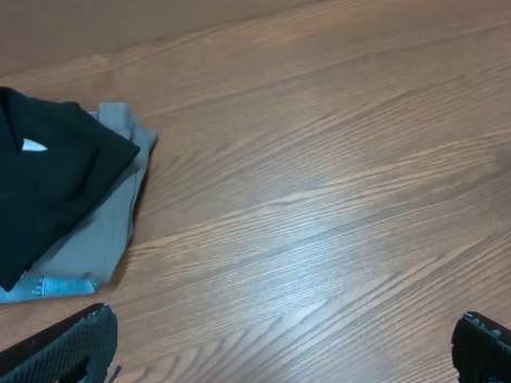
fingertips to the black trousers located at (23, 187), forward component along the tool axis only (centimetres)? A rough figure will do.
30 cm

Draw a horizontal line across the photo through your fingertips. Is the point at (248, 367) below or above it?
below

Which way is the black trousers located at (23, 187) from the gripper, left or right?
left

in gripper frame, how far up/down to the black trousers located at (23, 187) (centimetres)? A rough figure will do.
down 9 cm

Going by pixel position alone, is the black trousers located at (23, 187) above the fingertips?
yes

